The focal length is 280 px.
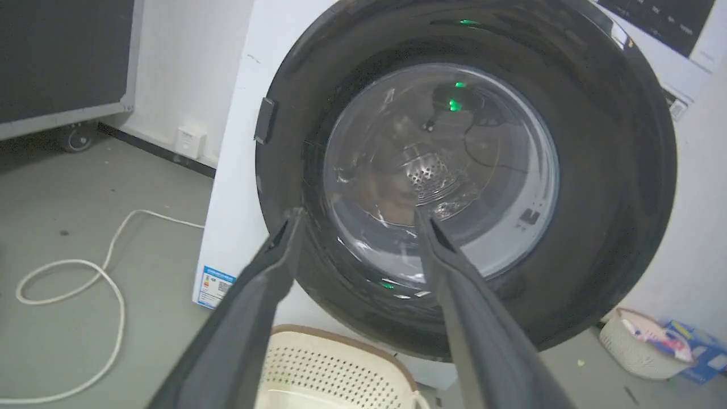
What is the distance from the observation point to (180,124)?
3.374 feet

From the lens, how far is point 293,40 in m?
0.371

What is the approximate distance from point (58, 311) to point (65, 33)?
0.699 m

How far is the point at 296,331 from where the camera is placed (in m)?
0.495

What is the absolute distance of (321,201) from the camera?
1.510 feet

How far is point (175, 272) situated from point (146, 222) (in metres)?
0.215

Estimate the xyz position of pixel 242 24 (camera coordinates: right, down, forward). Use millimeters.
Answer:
(-382, -555, 868)

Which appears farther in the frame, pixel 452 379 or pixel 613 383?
pixel 613 383

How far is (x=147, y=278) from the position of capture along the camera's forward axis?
631mm

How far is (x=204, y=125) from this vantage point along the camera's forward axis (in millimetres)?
1023

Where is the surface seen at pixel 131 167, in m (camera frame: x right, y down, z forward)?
(-0.819, -0.108, 0.960)

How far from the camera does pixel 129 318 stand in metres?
0.540

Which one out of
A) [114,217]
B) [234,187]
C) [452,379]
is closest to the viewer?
[234,187]

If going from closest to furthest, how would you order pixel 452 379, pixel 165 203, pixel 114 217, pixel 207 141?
pixel 452 379 < pixel 114 217 < pixel 165 203 < pixel 207 141

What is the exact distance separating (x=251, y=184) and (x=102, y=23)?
810mm

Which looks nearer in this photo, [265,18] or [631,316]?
[265,18]

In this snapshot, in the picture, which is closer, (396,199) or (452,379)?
(396,199)

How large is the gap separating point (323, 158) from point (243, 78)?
0.161 metres

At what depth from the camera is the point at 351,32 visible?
335mm

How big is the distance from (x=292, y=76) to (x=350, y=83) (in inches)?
3.07

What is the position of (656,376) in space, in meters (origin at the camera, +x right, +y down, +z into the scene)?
(1.145, 0.695, 0.992)

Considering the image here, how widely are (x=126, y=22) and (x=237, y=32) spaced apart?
34.7 centimetres

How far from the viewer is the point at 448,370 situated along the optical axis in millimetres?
601
